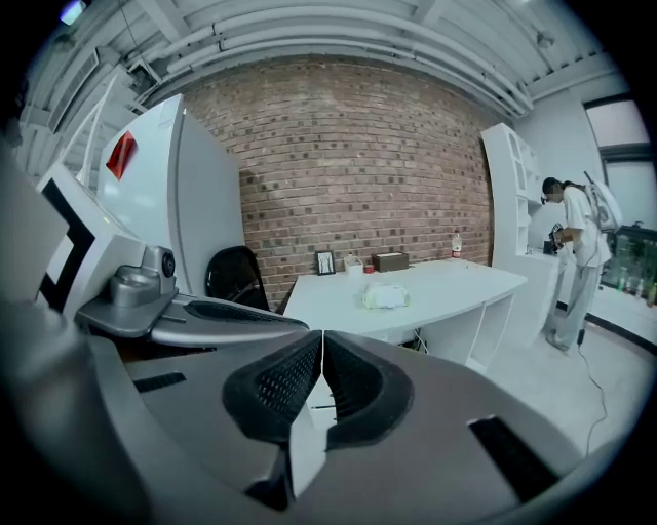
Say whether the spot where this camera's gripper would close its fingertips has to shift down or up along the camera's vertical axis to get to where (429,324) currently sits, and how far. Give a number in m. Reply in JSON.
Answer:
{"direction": "down", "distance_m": 0.153}

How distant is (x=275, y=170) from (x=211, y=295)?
2.559 feet

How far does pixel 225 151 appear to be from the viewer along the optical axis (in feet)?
1.94

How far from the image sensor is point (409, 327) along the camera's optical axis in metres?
0.41

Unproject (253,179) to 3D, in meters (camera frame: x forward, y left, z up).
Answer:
(0.846, 0.457, 0.488)

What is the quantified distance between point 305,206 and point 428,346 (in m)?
1.24

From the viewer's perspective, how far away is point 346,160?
2.866ft

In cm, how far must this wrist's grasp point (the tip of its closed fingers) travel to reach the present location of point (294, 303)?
52.9

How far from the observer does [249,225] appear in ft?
2.93

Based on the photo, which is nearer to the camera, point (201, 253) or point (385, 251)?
point (201, 253)

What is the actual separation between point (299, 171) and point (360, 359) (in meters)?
1.00

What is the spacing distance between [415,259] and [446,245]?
0.31 m

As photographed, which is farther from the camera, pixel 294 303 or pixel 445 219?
pixel 445 219

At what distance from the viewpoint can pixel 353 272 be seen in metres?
0.88

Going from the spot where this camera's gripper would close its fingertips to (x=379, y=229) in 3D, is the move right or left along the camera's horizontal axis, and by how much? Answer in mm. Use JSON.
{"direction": "right", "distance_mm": 346}

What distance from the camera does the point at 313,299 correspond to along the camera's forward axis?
24.58 inches

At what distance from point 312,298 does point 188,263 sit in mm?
465

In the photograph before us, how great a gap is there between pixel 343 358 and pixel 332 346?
0.01m

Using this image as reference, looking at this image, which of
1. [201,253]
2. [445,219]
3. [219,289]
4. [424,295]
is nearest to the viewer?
[201,253]

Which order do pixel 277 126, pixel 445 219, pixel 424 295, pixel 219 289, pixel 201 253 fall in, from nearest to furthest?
pixel 201 253
pixel 219 289
pixel 424 295
pixel 277 126
pixel 445 219

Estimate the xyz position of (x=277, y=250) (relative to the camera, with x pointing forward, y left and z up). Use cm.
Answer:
(93.9, 30.8, 5.1)

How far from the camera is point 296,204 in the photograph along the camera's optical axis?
0.90m

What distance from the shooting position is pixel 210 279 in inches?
17.95

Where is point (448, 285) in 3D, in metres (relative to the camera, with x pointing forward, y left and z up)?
(0.599, -0.552, -0.122)

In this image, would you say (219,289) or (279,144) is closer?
(219,289)

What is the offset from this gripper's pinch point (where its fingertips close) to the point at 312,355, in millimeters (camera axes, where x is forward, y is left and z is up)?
(-14, 3, -11)

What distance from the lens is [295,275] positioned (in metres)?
0.98
